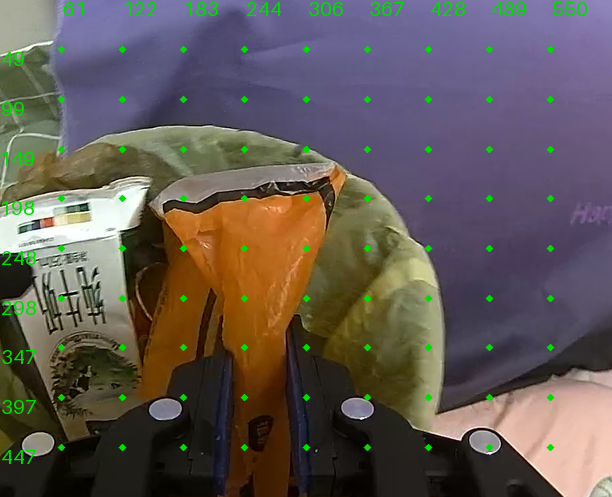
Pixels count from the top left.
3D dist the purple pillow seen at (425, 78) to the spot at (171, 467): 0.25 m.
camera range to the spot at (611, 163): 0.31 m.
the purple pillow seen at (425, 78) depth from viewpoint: 0.24 m.
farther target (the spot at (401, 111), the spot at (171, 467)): The spot at (401, 111).
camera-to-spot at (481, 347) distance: 0.37 m.
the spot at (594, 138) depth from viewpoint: 0.29 m.
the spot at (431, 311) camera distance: 0.12 m.
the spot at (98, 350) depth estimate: 0.16 m.
